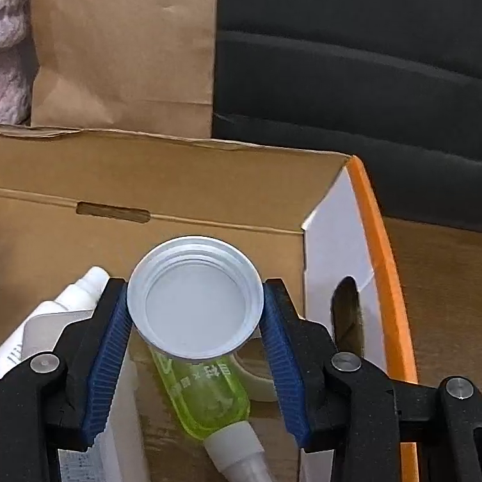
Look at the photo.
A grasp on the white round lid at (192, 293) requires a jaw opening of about 0.039 metres.
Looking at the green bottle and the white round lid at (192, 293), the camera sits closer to the white round lid.
